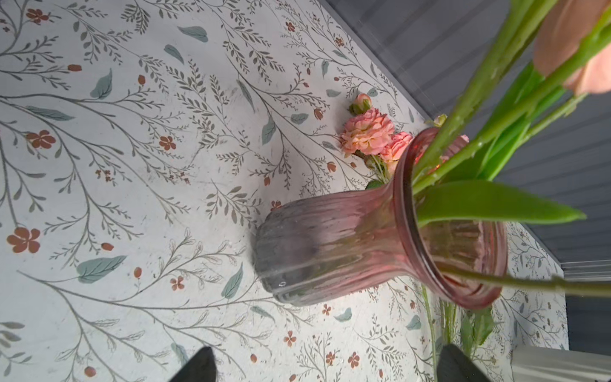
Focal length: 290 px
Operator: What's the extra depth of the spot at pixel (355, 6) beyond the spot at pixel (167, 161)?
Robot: My estimate is 213 millimeters.
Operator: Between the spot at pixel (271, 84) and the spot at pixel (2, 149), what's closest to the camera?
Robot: The spot at pixel (2, 149), by the look of it.
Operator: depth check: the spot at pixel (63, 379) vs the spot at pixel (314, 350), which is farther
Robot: The spot at pixel (314, 350) is the more distant one.
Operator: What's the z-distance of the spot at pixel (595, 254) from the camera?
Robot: Somewhere near 712 millimeters.
